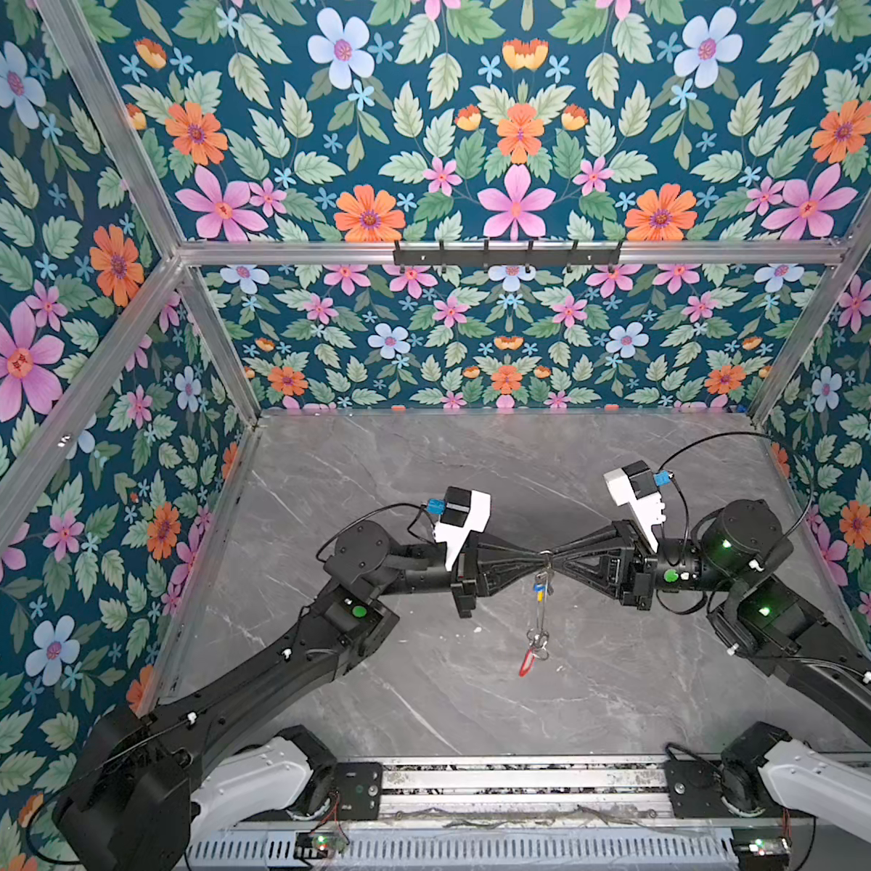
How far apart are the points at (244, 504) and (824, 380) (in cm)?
118.5
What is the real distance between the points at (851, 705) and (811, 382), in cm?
80.0
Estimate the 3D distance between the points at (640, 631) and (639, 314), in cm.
61.4
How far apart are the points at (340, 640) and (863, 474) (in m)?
0.934
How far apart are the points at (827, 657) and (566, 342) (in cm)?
77.9
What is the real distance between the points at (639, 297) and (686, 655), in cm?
66.4
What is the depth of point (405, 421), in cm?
122.4
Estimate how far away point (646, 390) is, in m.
1.228
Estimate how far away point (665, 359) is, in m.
1.165
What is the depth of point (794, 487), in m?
1.148
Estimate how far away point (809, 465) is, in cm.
109.1
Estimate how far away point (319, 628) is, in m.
0.557
